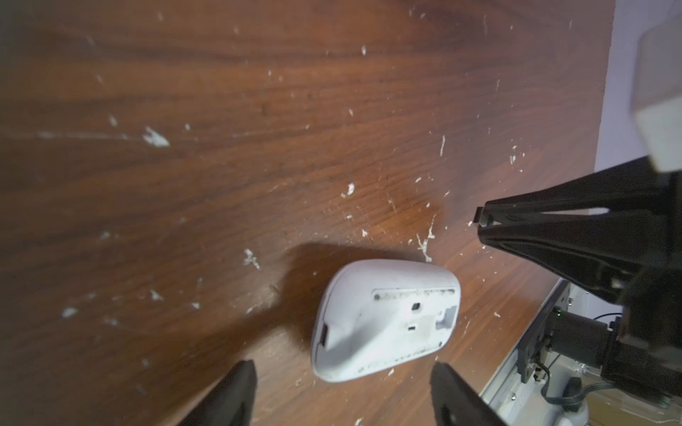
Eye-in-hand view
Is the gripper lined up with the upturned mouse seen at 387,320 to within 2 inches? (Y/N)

Y

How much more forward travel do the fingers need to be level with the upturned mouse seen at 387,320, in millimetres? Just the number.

24

